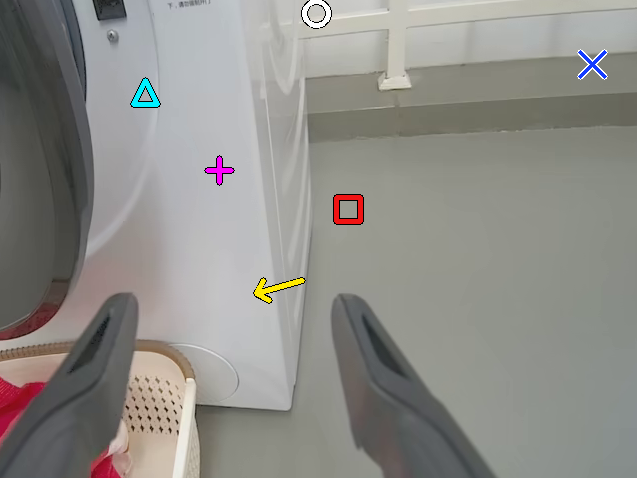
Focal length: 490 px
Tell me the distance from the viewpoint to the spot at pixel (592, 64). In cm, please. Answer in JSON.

{"estimate_cm": 134.8}

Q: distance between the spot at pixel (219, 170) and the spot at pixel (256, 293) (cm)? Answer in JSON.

{"estimate_cm": 13.6}

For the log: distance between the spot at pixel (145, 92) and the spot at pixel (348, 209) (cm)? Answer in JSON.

{"estimate_cm": 65.8}

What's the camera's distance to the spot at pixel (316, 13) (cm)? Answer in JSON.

{"estimate_cm": 127.8}

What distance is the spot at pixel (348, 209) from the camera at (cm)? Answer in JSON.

{"estimate_cm": 100.8}

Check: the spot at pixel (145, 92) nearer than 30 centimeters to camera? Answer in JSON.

{"estimate": false}

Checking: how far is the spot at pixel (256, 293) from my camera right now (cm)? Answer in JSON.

{"estimate_cm": 47.8}

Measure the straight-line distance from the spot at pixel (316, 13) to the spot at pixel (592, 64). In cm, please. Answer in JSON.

{"estimate_cm": 67.8}

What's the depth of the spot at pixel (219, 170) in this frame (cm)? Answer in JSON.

{"estimate_cm": 40.1}

